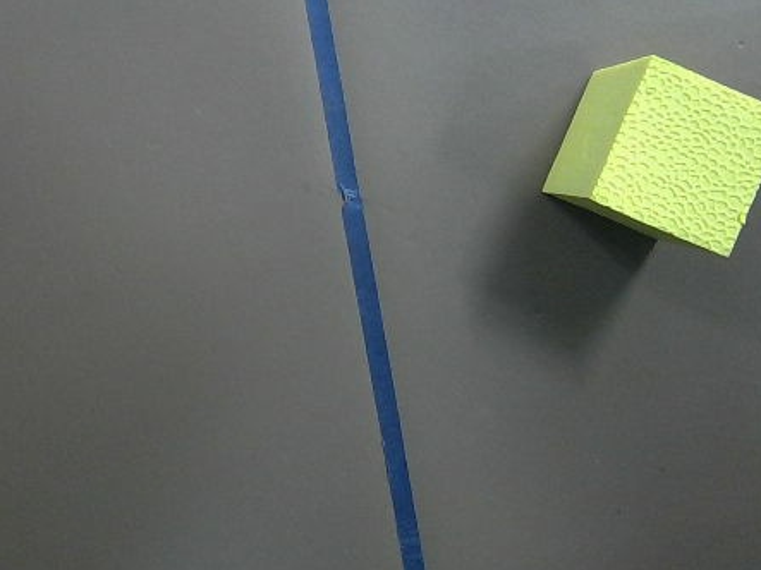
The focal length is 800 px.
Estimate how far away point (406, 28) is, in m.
0.36
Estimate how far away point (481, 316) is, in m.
0.37
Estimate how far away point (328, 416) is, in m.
0.37
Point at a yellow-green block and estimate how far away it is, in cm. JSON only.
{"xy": [669, 150], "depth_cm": 30.8}
